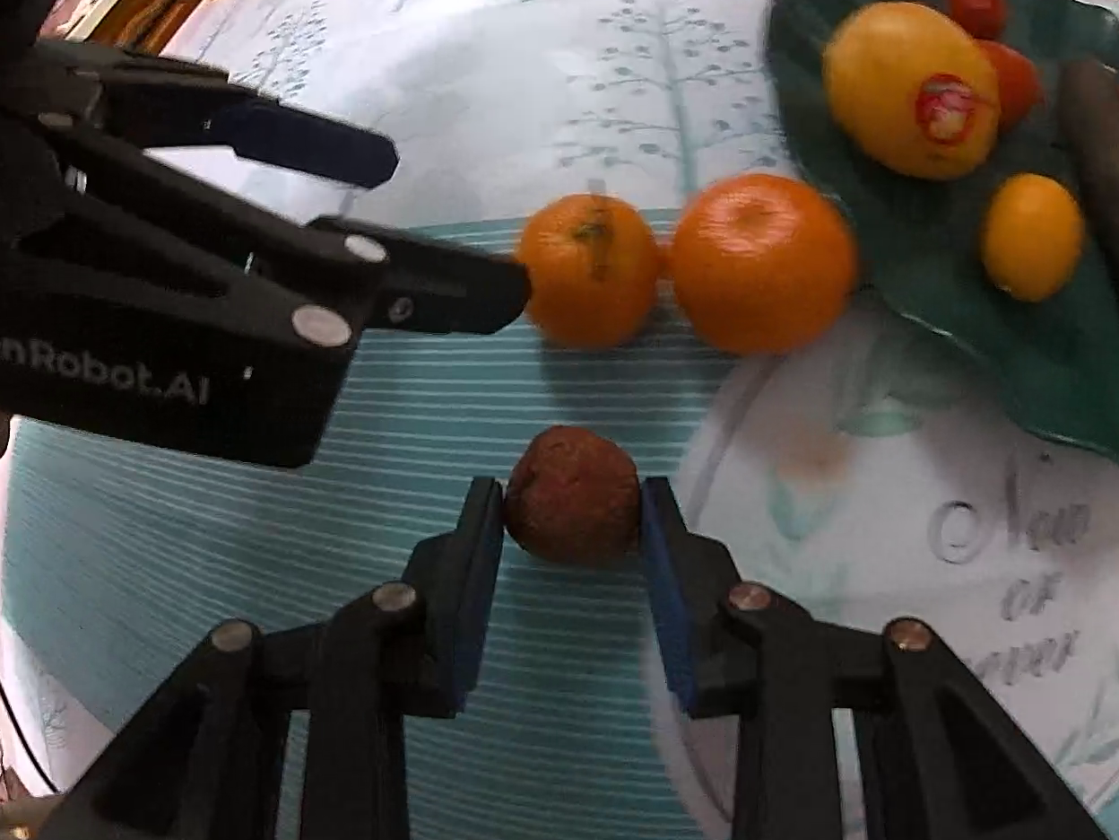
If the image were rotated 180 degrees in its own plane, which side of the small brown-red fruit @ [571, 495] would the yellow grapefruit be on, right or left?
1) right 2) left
2
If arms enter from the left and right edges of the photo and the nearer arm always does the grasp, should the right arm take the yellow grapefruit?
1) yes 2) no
1
